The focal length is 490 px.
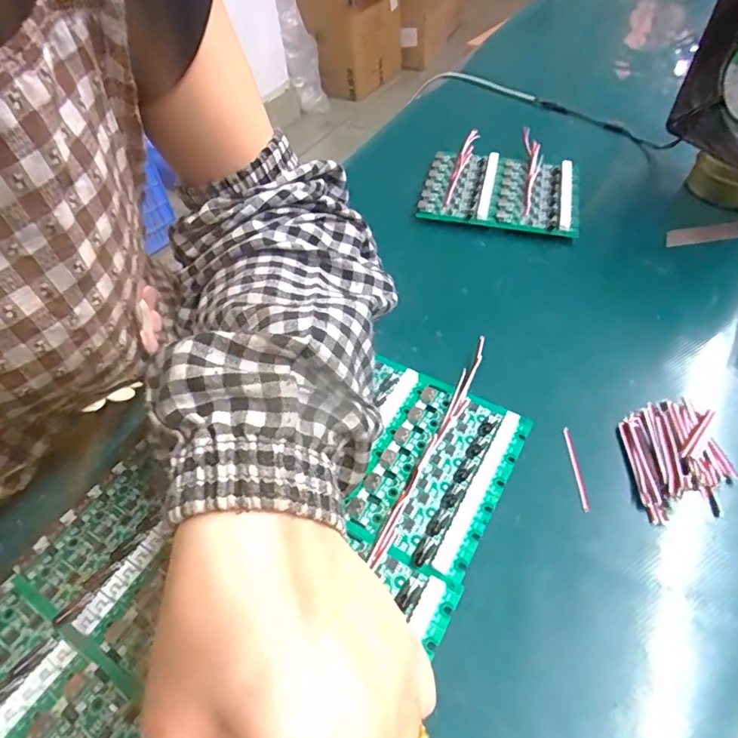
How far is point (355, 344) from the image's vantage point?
21.6 centimetres

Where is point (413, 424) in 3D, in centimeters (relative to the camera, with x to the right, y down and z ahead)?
(2.5, 3.1, 27.9)

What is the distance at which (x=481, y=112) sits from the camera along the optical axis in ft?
1.798

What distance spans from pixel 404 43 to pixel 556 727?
2616 millimetres

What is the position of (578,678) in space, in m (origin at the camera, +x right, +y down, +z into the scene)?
(0.086, 0.126, 0.201)

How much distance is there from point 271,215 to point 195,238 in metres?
0.046

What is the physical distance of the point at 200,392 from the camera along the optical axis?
177mm

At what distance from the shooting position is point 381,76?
89.25 inches

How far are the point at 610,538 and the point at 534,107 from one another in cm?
45.4

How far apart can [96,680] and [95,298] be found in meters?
0.158

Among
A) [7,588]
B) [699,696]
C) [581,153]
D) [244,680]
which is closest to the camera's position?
[244,680]

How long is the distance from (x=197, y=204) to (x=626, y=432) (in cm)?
27.0

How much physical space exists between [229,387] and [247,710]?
9.7 cm

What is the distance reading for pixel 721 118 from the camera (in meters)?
0.390

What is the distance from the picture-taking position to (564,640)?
209mm

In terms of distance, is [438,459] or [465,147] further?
[465,147]

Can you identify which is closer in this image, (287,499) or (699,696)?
(287,499)

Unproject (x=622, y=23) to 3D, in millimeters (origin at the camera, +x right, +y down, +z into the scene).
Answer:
(566, -771, 1095)

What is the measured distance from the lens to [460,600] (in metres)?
0.219

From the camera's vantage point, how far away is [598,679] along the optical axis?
0.656ft

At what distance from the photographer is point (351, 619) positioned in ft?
0.514

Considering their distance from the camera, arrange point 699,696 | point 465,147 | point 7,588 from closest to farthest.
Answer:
point 699,696
point 7,588
point 465,147

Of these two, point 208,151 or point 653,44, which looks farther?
point 653,44
